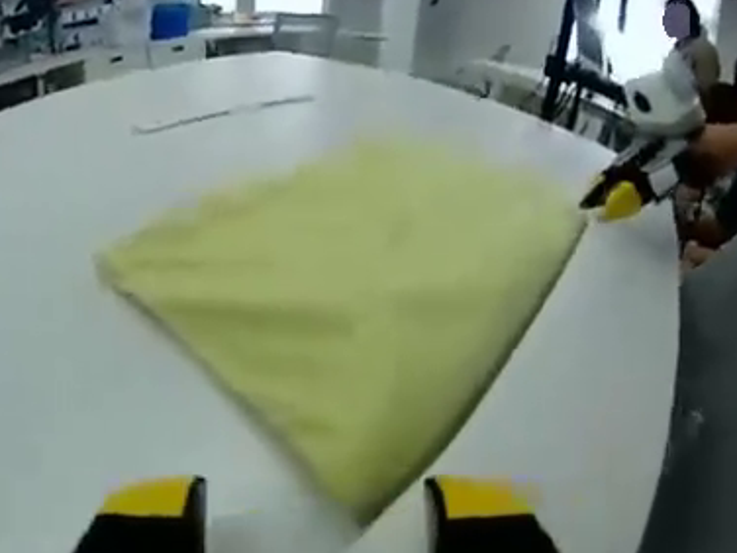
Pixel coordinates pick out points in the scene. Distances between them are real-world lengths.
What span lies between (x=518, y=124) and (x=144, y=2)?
239.6 centimetres

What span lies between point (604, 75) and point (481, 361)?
3.089ft

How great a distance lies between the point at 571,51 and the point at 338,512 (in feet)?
3.90

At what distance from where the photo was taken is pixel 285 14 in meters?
2.48

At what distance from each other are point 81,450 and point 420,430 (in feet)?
0.46

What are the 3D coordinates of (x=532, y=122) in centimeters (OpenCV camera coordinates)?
(34.5, -31.8, 76.8)

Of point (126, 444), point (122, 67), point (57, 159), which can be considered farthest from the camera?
point (122, 67)

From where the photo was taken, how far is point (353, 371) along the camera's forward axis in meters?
0.18

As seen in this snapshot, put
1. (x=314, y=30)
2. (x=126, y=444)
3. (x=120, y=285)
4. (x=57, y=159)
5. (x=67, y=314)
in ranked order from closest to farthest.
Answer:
1. (x=126, y=444)
2. (x=67, y=314)
3. (x=120, y=285)
4. (x=57, y=159)
5. (x=314, y=30)

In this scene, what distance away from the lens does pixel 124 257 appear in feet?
0.73

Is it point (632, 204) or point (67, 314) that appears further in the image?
point (632, 204)

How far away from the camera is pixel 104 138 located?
0.42 metres

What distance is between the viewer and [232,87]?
26.72 inches

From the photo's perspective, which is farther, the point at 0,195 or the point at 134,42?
the point at 134,42

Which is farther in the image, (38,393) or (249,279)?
(249,279)

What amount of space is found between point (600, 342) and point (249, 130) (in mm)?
426

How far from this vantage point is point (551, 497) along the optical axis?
144 millimetres

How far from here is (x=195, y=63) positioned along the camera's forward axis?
3.130 feet

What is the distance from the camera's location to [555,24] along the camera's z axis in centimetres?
381.9

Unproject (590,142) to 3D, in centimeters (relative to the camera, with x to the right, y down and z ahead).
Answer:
(48.4, -29.1, 76.4)

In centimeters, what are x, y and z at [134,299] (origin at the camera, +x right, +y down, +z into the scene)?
(-12.8, 1.1, 20.2)

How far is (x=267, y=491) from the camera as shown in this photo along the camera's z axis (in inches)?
5.23

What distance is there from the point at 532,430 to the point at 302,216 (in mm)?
201
